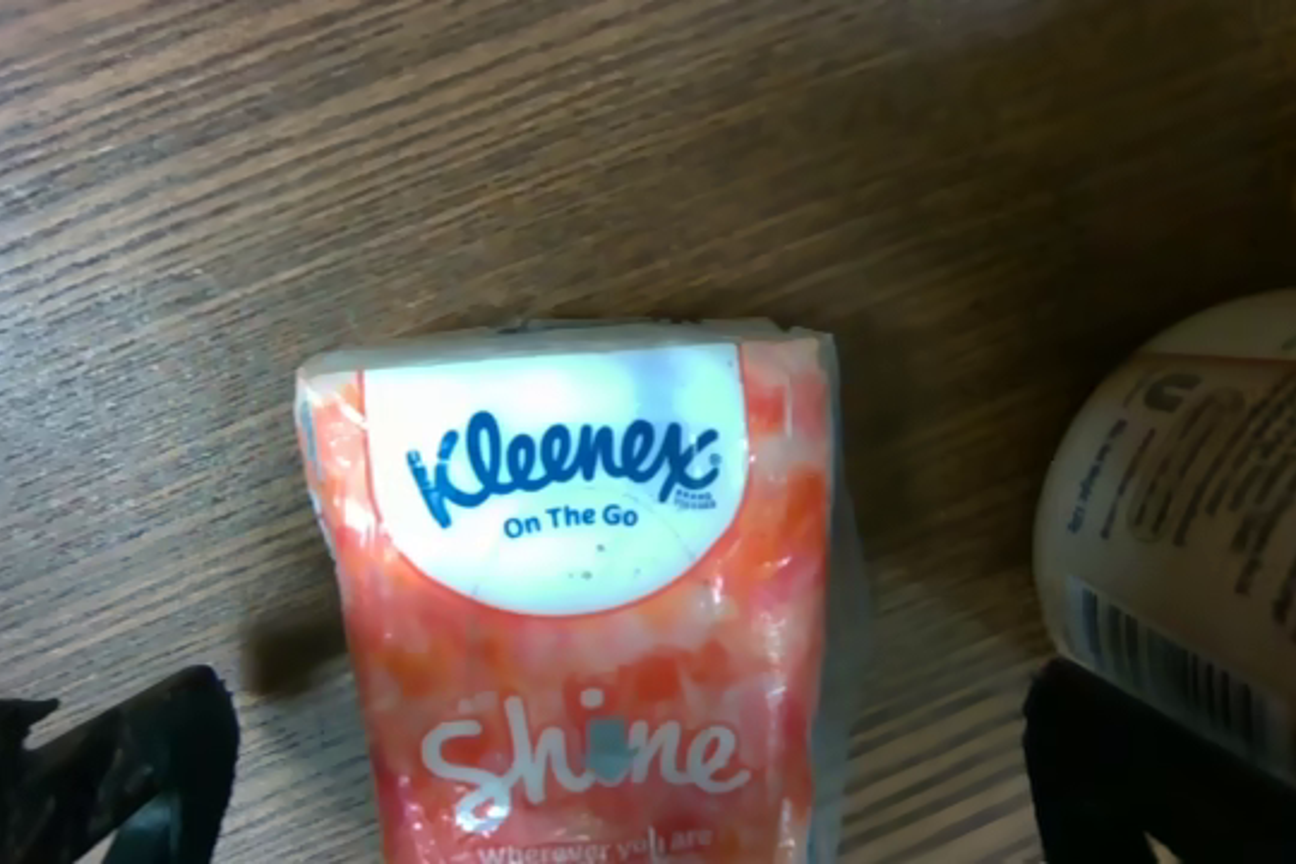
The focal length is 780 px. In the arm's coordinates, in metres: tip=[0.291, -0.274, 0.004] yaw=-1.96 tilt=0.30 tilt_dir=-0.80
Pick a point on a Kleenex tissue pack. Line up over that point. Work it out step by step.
Kleenex tissue pack: at (584, 598)
Where the gripper would land: (628, 710)
Gap right in the image ≈ -0.006 m
Gap up in the image ≈ 0.020 m
Image right, in the arm's axes = (cos(yaw), sin(yaw)) = (cos(-1.96), sin(-1.96)) = (-0.379, -0.925)
Image up, in the arm's axes = (-sin(yaw), cos(yaw)) = (0.925, -0.379)
Move = gap right * image right + gap up * image up = -0.006 * (-0.379, -0.925) + 0.020 * (0.925, -0.379) = (0.021, -0.002) m
New position = tip + move = (0.291, -0.274) + (0.021, -0.002) = (0.312, -0.276) m
Distance to move = sqrt(0.021^2 + (-0.002)^2) = 0.021 m
Lined up before the move (within 0.02 m)? 0.021 >= 0.02, so no
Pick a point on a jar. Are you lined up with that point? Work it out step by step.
Jar: at (1210, 553)
Where the gripper would land: (628, 710)
Gap right in the image ≈ 0.058 m
Gap up in the image ≈ 0.025 m
Image right, in the arm's axes = (cos(yaw), sin(yaw)) = (cos(-1.96), sin(-1.96)) = (-0.379, -0.925)
Image up, in the arm's axes = (-sin(yaw), cos(yaw)) = (0.925, -0.379)
Move = gap right * image right + gap up * image up = 0.058 * (-0.379, -0.925) + 0.025 * (0.925, -0.379) = (0.001, -0.063) m
New position = tip + move = (0.291, -0.274) + (0.001, -0.063) = (0.292, -0.337) m
Distance to move = sqrt(0.001^2 + (-0.063)^2) = 0.063 m
Lined up (within 0.02 m)? 0.063 >= 0.02, so no
